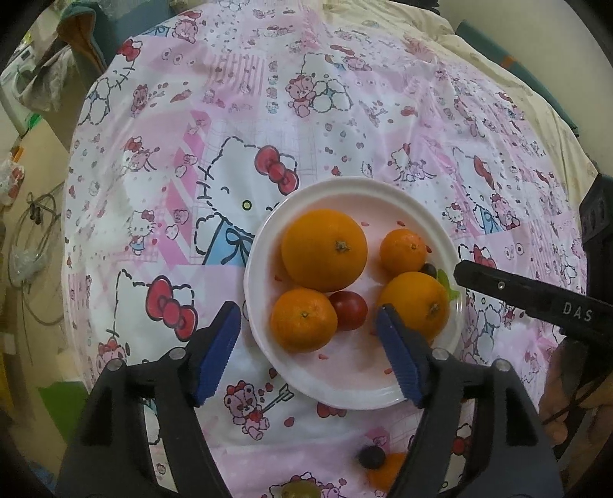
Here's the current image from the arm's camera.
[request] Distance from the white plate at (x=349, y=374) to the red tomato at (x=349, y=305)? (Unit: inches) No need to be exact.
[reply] roughly 2 inches
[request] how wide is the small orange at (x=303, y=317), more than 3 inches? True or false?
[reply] false
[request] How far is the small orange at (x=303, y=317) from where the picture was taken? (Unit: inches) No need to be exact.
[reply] roughly 6 inches
